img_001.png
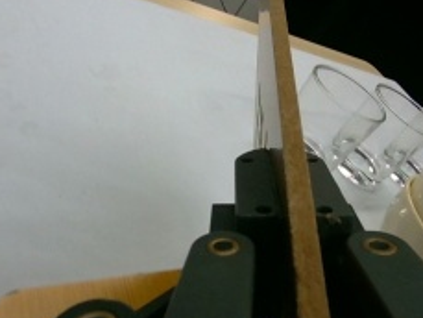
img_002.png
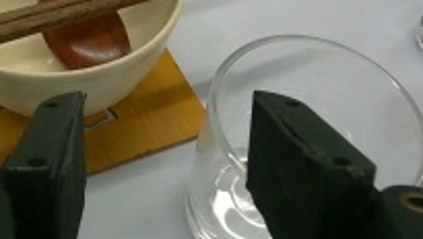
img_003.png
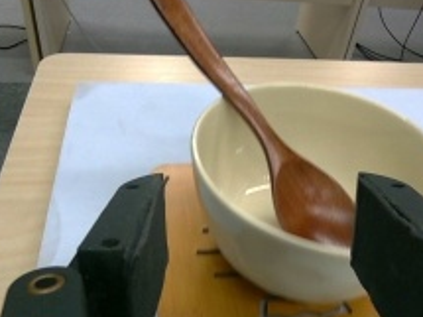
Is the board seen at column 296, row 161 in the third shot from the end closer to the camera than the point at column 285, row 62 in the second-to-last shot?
yes
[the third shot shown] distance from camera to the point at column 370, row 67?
47.2 cm
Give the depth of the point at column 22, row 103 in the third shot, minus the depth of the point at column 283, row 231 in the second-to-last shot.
141.2 cm
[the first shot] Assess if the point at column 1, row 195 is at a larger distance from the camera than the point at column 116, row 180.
no
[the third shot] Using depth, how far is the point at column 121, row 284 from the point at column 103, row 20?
224.1 cm
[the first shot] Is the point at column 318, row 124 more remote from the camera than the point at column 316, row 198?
yes
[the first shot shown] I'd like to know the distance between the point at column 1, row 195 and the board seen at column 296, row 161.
19.1 cm
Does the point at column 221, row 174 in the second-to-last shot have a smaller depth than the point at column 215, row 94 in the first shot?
yes
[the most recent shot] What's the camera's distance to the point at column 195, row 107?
34.1 cm
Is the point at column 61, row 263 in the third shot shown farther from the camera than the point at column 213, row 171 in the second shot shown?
yes
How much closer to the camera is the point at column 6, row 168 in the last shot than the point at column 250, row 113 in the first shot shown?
10.5 cm
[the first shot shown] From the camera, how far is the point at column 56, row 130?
27.1 cm
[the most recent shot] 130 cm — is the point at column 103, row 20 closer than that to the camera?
no
